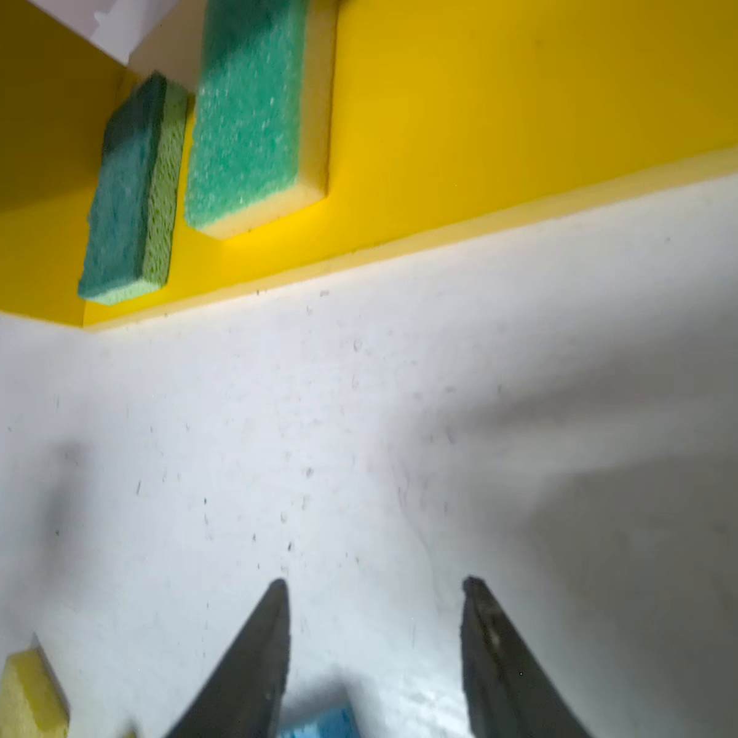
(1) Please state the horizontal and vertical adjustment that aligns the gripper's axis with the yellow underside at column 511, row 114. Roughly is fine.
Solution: The sideways and vertical offset from the gripper's axis to the yellow underside at column 511, row 114 is 4 centimeters to the right and 9 centimeters up.
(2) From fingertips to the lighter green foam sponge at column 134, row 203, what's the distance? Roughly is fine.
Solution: Right now, the lighter green foam sponge at column 134, row 203 is 23 centimeters from the gripper tips.
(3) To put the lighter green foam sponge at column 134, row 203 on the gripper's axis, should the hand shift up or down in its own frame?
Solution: For pointing at the lighter green foam sponge at column 134, row 203, the required vertical shift in gripper coordinates is up.
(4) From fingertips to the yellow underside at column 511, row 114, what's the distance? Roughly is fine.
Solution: Right now, the yellow underside at column 511, row 114 is 13 centimeters from the gripper tips.
